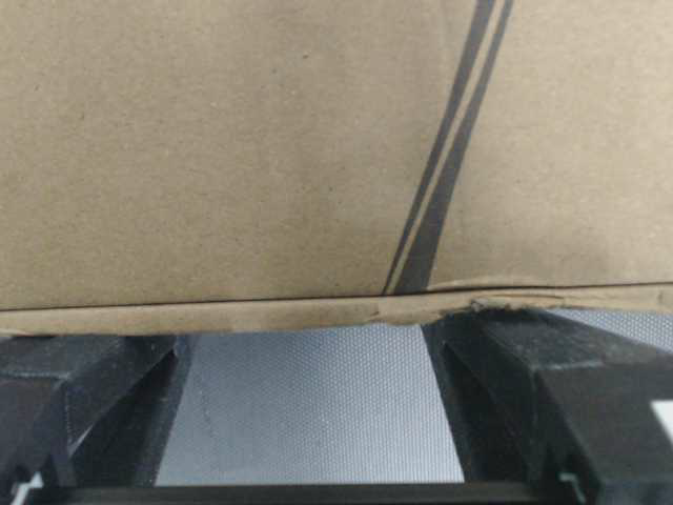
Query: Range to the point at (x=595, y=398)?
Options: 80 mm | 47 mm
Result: 80 mm
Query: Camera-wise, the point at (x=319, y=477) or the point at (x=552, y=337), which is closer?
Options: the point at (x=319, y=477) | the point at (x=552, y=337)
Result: the point at (x=552, y=337)
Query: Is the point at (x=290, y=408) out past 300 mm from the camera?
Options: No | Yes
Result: No
